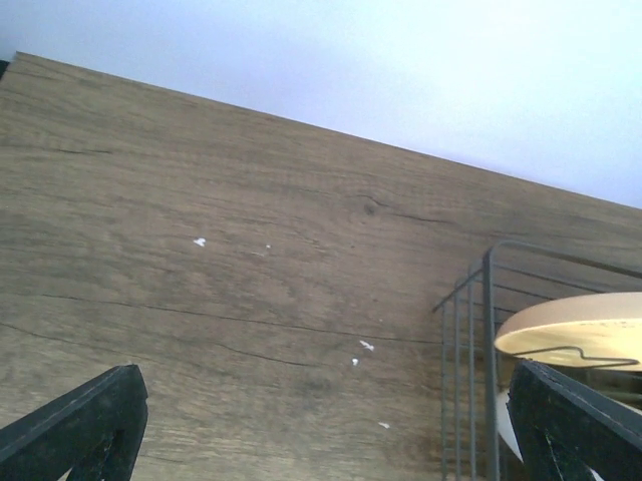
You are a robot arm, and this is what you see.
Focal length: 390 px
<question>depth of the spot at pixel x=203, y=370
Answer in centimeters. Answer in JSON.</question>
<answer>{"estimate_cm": 32.7}</answer>
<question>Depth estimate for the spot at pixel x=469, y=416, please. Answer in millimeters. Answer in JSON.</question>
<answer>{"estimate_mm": 370}</answer>
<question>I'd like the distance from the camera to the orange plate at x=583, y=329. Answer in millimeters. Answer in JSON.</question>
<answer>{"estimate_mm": 277}</answer>
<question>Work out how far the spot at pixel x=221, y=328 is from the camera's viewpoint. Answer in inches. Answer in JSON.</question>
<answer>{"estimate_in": 13.5}</answer>
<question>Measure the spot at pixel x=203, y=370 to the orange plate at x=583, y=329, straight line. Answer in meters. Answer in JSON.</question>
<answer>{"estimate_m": 0.294}</answer>
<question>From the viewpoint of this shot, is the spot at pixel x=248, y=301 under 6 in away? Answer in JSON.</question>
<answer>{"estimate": false}</answer>
